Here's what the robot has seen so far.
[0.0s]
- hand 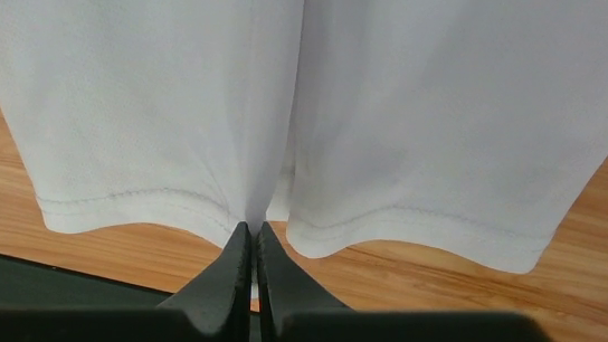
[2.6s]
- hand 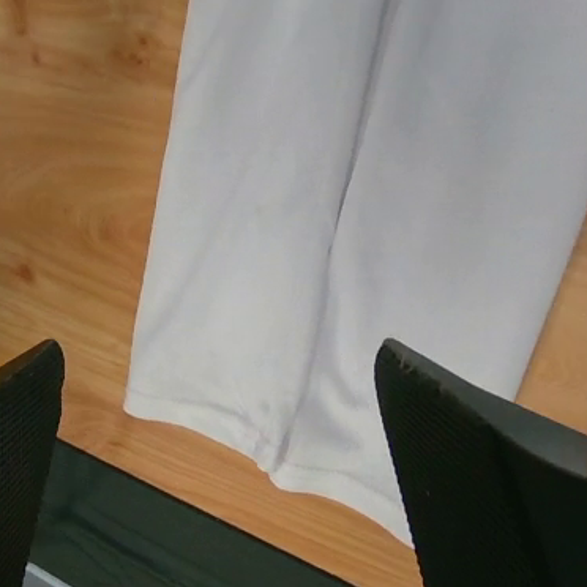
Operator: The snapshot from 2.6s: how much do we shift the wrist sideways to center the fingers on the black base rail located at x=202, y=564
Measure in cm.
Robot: My estimate is 1.4 centimeters left.
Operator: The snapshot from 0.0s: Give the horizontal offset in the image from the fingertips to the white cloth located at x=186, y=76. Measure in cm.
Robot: Just about 2.4 centimeters left.
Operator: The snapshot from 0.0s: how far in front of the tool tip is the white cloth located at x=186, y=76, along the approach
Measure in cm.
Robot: About 4.0 centimeters along the axis.
